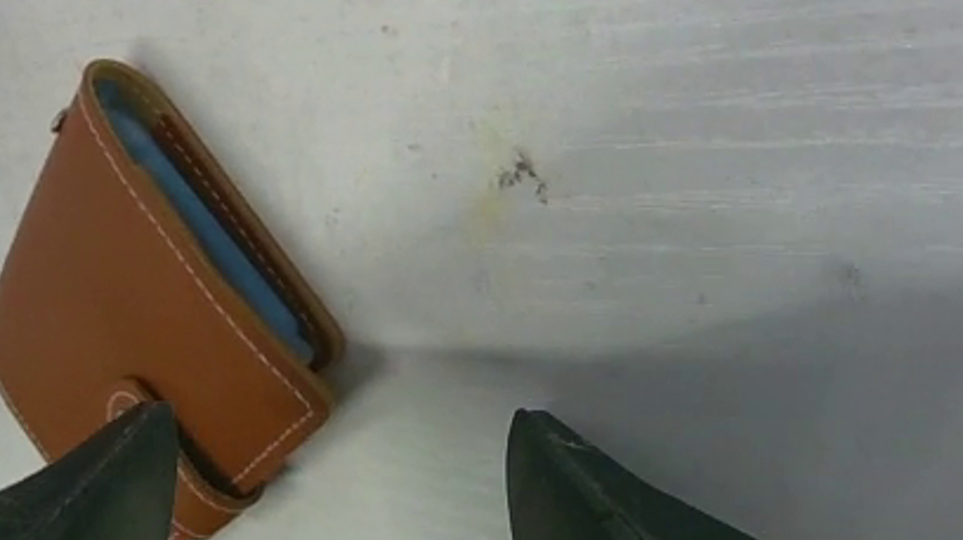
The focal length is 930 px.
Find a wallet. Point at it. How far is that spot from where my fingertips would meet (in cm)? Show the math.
Where the fingertips would meet: at (340, 420), depth ≈ 14.9 cm
Wallet: at (145, 288), depth ≈ 17.9 cm
Ahead = object depth - fingertip depth = 17.9 - 14.9 = 3.0 cm
Right of the fingertips ≈ -3.8 cm
Down from the fingertips ≈ -2.2 cm
Total distance = sqrt(ahead^2 + right^2 + down^2) = sqrt(3.0^2 + (-3.8)^2 + (-2.2)^2) = 5.3 cm
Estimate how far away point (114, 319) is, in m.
0.191
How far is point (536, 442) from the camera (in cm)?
12.9
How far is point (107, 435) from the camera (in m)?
0.126
